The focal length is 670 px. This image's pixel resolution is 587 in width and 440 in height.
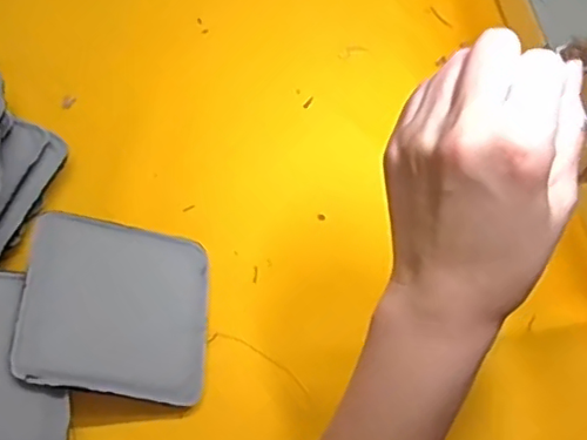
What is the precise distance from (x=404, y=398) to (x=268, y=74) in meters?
0.38

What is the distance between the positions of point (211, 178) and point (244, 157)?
0.114 ft

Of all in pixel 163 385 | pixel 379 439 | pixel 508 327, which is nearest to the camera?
pixel 379 439

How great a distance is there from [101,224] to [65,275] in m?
0.05

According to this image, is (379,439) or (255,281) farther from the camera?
(255,281)

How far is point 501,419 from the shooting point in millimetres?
487

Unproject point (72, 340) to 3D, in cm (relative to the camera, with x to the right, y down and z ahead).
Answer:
(-14.3, 7.8, 42.2)

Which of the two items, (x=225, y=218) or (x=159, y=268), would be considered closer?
(x=159, y=268)

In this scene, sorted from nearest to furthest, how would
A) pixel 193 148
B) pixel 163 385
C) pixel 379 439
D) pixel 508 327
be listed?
pixel 379 439, pixel 163 385, pixel 508 327, pixel 193 148

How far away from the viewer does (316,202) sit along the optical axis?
0.55 meters

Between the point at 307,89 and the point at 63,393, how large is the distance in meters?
0.33

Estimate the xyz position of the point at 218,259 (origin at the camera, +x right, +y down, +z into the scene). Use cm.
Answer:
(-5.7, 3.1, 50.9)

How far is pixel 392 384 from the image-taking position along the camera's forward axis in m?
0.29

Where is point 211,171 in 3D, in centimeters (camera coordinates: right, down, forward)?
(-6.8, -4.0, 55.3)

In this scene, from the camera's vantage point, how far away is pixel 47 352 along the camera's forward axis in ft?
1.35

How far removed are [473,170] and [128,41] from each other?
0.42m

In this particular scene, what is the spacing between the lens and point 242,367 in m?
0.47

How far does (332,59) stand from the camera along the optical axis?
62.2cm

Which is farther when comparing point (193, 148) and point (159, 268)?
point (193, 148)

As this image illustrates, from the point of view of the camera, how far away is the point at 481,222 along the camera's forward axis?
27.6 centimetres

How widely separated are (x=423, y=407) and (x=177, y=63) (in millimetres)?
416

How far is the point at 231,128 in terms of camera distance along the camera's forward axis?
22.70 inches

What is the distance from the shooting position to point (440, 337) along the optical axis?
291mm
